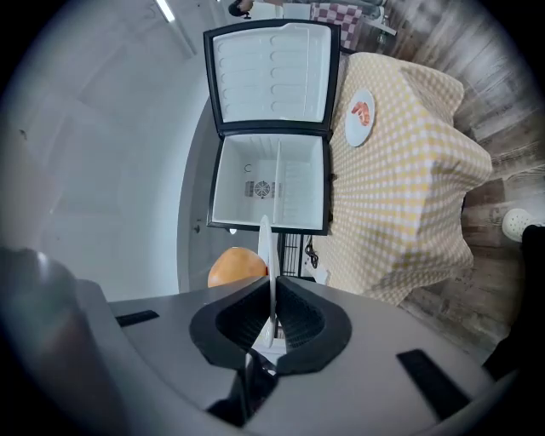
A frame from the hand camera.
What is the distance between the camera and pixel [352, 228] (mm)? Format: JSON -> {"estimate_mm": 313}
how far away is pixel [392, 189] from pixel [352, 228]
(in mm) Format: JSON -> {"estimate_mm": 159}
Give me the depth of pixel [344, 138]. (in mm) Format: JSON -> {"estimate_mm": 355}
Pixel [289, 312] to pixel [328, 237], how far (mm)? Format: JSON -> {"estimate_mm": 465}
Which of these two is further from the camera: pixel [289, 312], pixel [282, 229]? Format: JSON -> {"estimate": "pixel [282, 229]"}
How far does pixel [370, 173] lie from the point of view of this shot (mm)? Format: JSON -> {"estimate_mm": 241}
